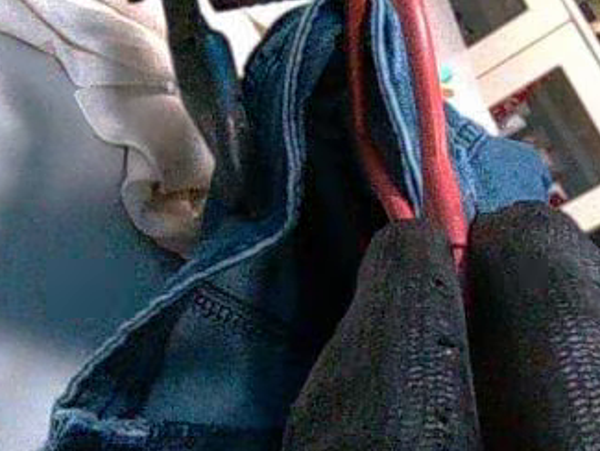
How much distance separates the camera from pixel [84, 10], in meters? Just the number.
0.348
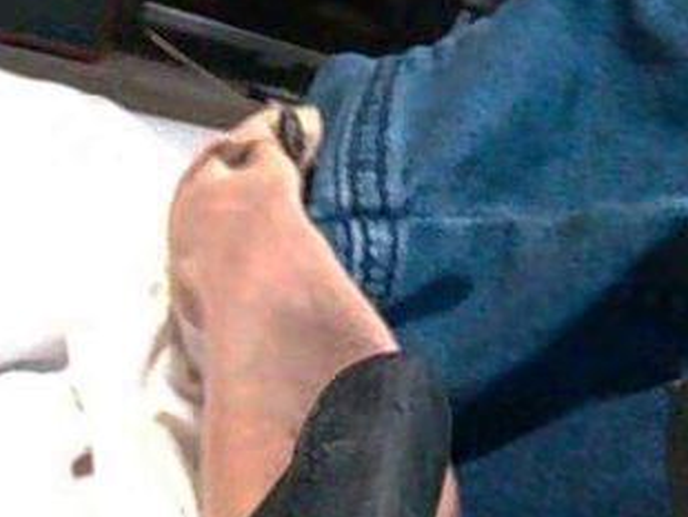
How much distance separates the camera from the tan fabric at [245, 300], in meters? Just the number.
0.165
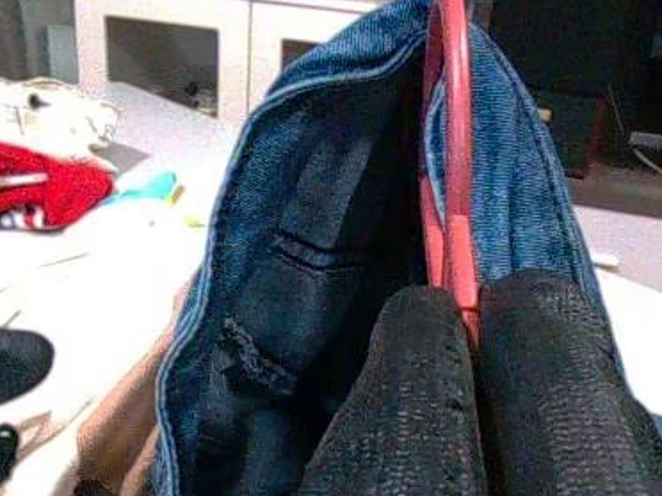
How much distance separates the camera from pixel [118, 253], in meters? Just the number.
0.458
